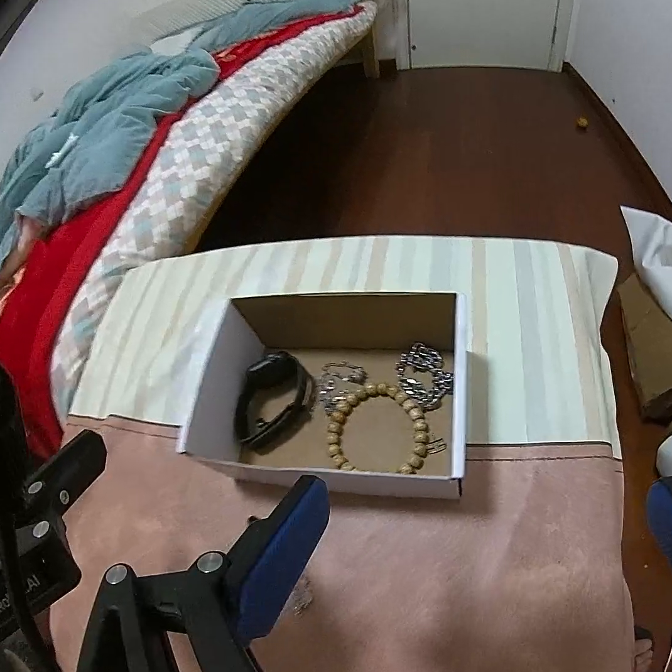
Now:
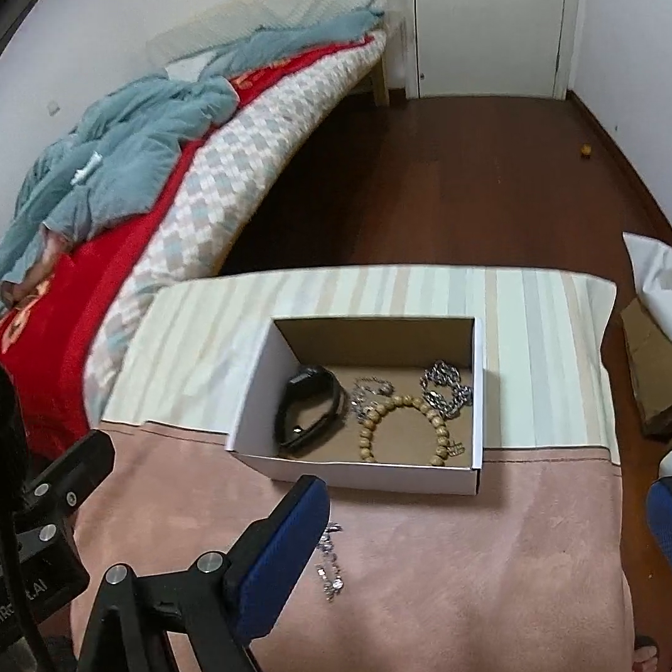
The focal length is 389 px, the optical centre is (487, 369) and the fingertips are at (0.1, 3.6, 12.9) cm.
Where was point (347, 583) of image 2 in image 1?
[316, 597]
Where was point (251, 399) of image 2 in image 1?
[206, 389]
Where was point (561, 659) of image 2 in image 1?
out of view
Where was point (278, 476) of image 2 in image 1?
[242, 477]
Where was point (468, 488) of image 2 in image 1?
[450, 492]
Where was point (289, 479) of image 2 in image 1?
[255, 479]
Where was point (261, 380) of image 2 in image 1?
[218, 367]
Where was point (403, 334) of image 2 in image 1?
[378, 312]
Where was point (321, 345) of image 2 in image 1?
[286, 326]
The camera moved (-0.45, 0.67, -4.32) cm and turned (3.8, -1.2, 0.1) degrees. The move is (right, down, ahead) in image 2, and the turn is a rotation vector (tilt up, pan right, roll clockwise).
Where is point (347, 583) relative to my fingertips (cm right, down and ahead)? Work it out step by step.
Match in image 1: (316, 597)
Lens distortion: too large to triangulate
Depth ≈ 24.7 cm
Right of the camera ≈ -10.6 cm
Down from the camera ≈ 16.2 cm
Offset = (right, down, depth) - fingertips = (-10.6, 16.2, 24.7) - (0.1, 3.6, 12.9) = (-10.7, 12.6, 11.8) cm
Between the fingers? no
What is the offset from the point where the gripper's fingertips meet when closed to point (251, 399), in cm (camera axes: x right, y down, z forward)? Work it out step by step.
Match in image 1: (206, 389)
Lens distortion: too large to triangulate
Depth ≈ 25.6 cm
Right of the camera ≈ -18.0 cm
Down from the camera ≈ 2.3 cm
Offset = (right, down, depth) - fingertips = (-18.0, 2.3, 25.6) - (0.1, 3.6, 12.9) = (-18.1, -1.3, 12.7) cm
Between the fingers? no
